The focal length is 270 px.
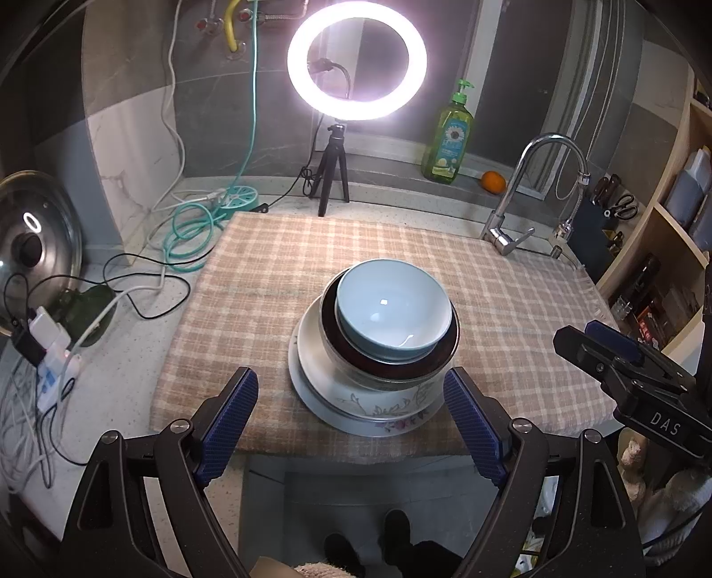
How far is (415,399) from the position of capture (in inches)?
10.67

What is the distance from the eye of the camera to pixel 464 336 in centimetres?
38.8

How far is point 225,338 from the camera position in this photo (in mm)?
333

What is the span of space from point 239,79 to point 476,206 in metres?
0.687

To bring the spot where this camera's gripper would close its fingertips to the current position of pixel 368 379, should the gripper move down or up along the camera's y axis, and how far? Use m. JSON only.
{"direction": "down", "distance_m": 0.036}

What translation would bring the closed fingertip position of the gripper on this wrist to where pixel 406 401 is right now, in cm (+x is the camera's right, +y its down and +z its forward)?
(5.9, 7.9, 14.3)

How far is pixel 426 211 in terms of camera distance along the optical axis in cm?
68.9

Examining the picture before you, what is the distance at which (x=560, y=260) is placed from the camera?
0.600 m

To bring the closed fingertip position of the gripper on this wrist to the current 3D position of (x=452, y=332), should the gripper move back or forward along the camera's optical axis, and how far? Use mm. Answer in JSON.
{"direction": "forward", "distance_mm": 126}

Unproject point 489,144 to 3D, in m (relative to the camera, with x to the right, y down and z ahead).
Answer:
(0.437, -0.478, 0.687)

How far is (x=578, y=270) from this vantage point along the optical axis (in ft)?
1.879

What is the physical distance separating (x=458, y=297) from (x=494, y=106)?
25.37 inches

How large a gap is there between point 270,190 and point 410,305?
0.539 m

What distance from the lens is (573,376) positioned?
14.05 inches

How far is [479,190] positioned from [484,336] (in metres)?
0.482

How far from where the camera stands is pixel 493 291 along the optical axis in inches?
18.23

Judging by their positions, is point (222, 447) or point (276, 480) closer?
point (222, 447)

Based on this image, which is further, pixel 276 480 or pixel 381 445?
pixel 276 480

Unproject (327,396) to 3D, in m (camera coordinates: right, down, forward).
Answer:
(-0.023, 0.101, 0.258)

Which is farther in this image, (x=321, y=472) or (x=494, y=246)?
(x=321, y=472)

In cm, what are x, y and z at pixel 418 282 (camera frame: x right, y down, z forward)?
(6.9, -1.3, 27.2)

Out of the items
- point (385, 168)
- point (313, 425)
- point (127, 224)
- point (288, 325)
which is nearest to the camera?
point (313, 425)

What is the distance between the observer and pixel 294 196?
0.655 metres

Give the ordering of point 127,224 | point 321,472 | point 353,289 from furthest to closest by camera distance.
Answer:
point 321,472, point 127,224, point 353,289

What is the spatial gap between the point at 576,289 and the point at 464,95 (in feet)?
1.820

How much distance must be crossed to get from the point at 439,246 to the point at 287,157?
1.356ft

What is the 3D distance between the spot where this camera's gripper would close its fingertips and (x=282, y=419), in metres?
0.197
